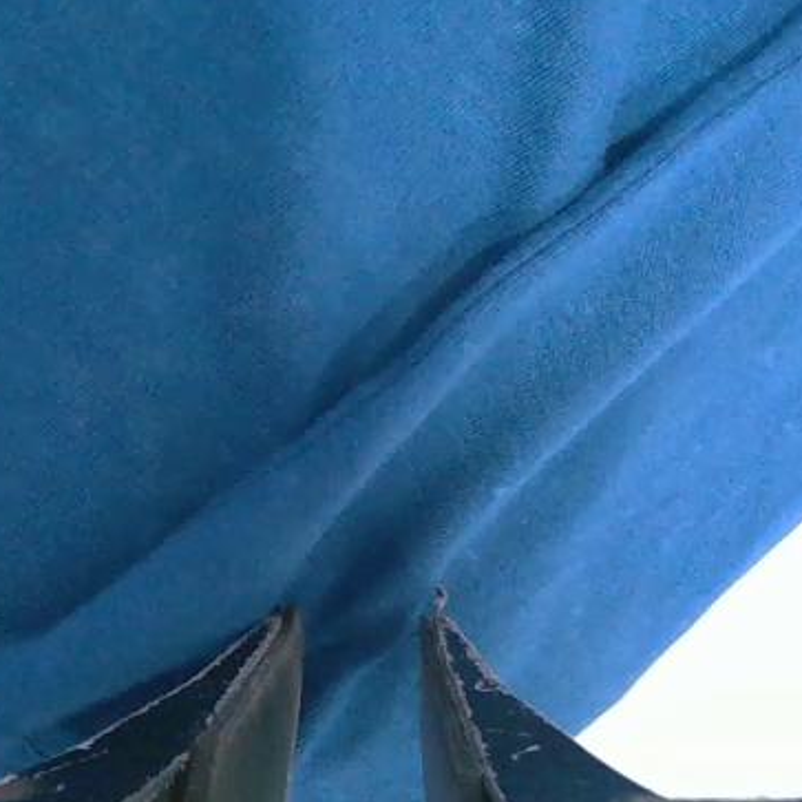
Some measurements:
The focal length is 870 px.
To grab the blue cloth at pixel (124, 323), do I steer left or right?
Left

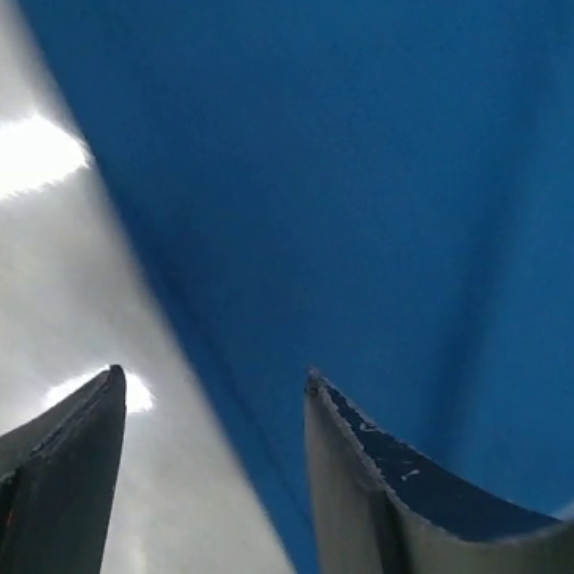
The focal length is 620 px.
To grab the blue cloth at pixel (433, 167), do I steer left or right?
Right

